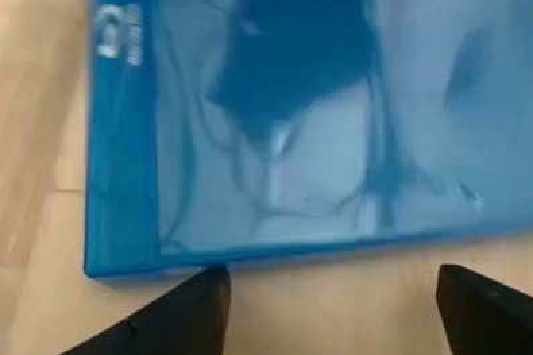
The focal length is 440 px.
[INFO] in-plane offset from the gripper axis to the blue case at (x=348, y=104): right 1 cm, then up 4 cm
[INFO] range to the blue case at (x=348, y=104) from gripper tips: 5 cm
